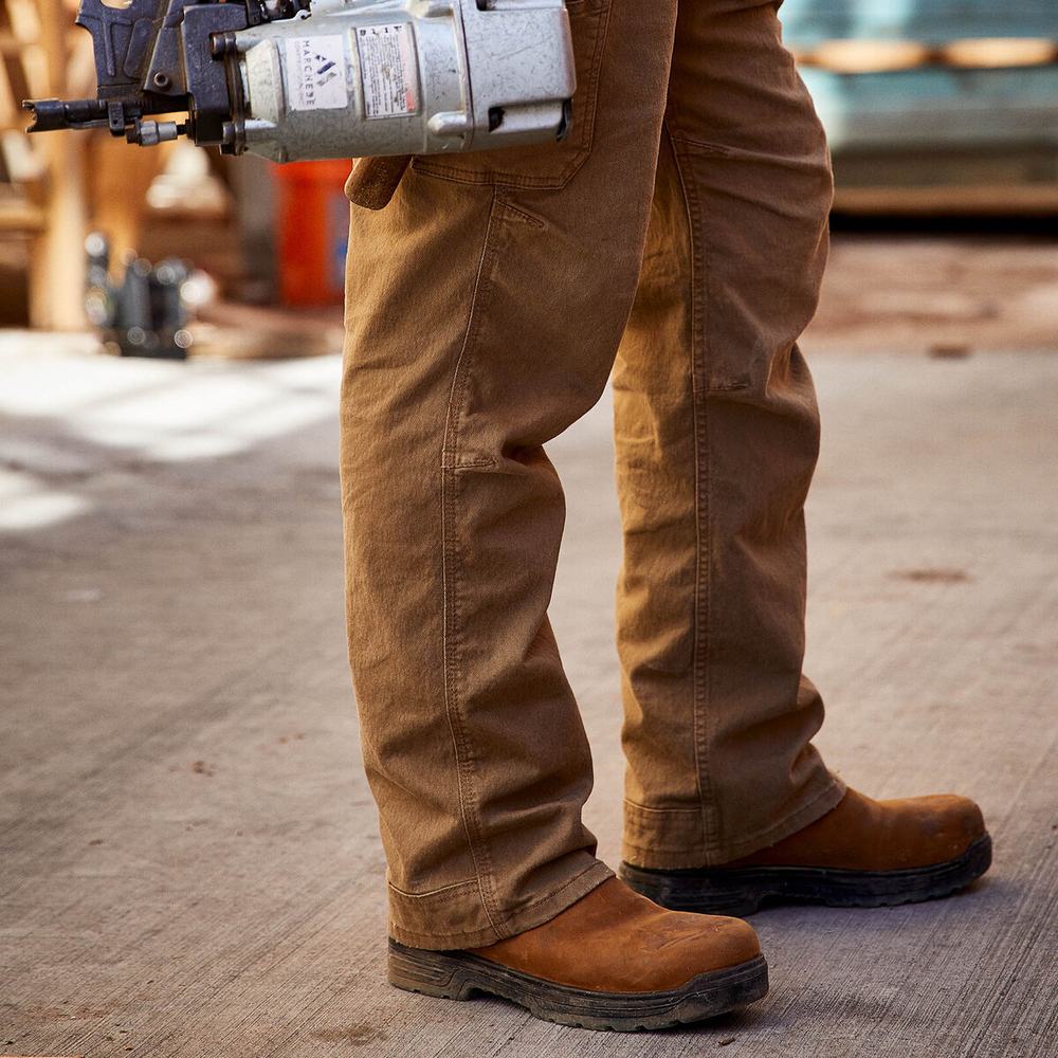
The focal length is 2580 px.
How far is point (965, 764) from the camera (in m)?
2.56
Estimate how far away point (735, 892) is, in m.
2.22
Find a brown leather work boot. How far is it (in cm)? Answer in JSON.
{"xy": [602, 964], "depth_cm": 200.0}
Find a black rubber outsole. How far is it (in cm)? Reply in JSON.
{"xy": [577, 999], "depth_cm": 201.2}
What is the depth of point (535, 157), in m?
1.93
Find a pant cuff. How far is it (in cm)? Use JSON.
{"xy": [471, 914], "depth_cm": 203.1}
